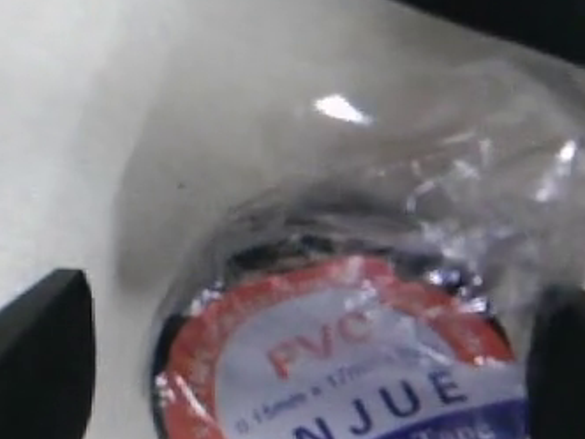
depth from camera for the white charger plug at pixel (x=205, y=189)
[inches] white charger plug not visible
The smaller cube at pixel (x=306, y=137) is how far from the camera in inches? not visible
